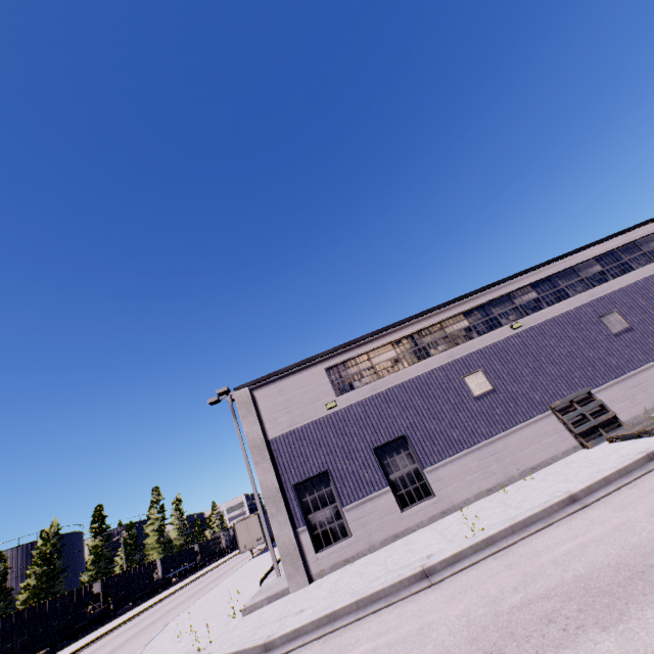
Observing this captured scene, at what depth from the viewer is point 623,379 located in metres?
14.1

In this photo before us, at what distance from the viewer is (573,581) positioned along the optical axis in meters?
5.18

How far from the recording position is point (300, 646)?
7.43 m

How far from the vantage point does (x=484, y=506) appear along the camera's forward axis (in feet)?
36.6

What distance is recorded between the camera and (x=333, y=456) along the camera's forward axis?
13.4 metres

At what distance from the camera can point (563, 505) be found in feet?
27.2

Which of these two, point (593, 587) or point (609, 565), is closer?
point (593, 587)

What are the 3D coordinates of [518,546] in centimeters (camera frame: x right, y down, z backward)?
(438, 501, -747)

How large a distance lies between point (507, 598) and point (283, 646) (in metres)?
5.46

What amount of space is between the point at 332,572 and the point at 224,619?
4.62 metres

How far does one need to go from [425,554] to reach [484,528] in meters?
1.74

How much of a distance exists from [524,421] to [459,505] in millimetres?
4400

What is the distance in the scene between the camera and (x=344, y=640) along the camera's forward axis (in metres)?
6.79

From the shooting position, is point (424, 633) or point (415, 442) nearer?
point (424, 633)

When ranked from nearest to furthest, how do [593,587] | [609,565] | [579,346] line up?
1. [593,587]
2. [609,565]
3. [579,346]

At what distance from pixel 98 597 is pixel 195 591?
1768 cm

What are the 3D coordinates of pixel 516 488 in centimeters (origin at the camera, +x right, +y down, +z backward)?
(669, 572, -1154)

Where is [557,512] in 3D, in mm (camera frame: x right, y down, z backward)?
(5781, 4653, -8203)

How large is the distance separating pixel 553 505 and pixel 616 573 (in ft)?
12.4

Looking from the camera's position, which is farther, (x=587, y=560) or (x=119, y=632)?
(x=119, y=632)

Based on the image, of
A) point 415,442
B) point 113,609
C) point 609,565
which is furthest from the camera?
point 113,609

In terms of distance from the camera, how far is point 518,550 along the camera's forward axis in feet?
23.8

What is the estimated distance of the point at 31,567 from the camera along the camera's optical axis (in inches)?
1702
